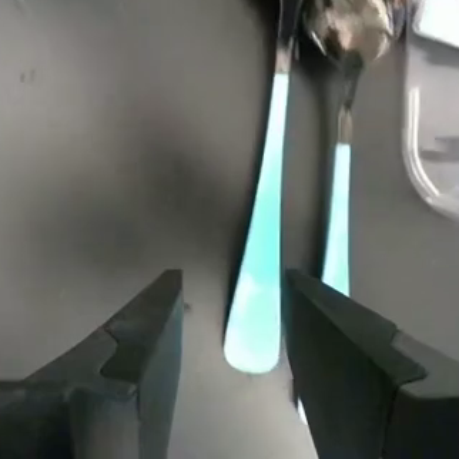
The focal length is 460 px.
Q: On which side, left or right, of the fingers is the white-and-teal handle near column 255, row 317?
A: right
Q: Along the direction of approach, how far does the white-and-teal handle near column 255, row 317 lie ahead of the tips in millimeters?
A: 29 mm
